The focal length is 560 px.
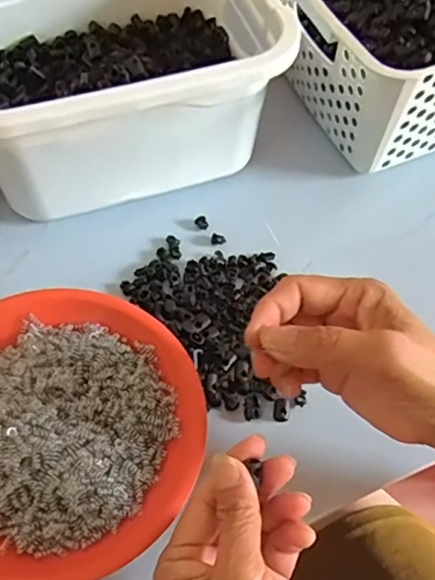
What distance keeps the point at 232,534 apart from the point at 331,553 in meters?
0.251

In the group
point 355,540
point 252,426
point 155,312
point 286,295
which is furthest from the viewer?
point 355,540

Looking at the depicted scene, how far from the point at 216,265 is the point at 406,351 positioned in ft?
0.656

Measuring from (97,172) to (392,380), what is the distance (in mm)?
276

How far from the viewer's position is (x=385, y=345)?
27.1 cm

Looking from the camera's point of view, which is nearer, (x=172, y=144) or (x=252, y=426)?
(x=252, y=426)

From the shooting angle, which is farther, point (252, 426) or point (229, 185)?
point (229, 185)

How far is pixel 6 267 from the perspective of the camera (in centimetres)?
43.5

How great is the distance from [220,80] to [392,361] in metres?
0.226

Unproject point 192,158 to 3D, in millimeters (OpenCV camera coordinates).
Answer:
(-21, -104, 468)

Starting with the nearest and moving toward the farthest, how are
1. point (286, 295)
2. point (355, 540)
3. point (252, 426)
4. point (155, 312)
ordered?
point (286, 295) < point (252, 426) < point (155, 312) < point (355, 540)

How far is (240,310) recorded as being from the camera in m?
0.421

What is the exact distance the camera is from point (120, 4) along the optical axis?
506 millimetres

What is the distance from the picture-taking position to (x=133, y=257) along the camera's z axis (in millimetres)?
451

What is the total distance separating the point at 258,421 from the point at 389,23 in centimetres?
32.4

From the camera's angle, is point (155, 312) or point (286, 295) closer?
point (286, 295)

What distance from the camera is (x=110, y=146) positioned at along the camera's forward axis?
0.420 metres

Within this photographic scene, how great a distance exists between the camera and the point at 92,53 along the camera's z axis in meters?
0.482

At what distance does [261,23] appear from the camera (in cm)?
44.4

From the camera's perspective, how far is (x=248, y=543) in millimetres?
247

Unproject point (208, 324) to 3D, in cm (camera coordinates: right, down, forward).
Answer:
(-0.7, 2.7, 41.4)

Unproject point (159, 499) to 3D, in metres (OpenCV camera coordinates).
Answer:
(-0.035, 0.127, 0.330)

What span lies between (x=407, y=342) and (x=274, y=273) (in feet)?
0.591
